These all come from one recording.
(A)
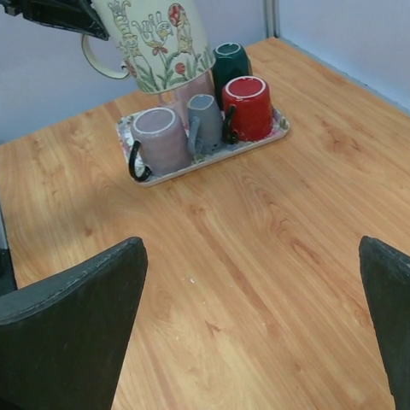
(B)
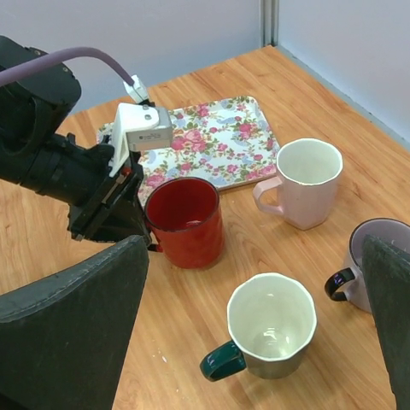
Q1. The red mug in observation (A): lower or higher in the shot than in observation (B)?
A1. higher

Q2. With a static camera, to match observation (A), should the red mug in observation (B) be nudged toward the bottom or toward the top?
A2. toward the top

